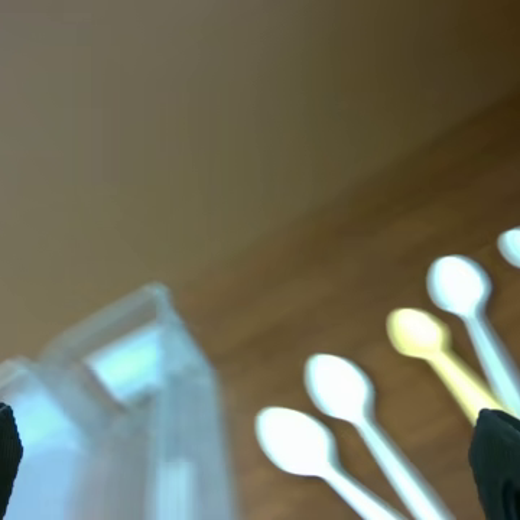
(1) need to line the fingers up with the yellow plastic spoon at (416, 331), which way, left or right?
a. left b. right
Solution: b. right
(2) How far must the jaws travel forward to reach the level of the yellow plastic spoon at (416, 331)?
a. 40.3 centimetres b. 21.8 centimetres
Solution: b. 21.8 centimetres
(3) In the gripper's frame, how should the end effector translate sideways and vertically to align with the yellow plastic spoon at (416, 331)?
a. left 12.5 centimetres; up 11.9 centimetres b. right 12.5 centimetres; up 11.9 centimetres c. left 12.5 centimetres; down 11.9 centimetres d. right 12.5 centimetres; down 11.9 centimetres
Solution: d. right 12.5 centimetres; down 11.9 centimetres
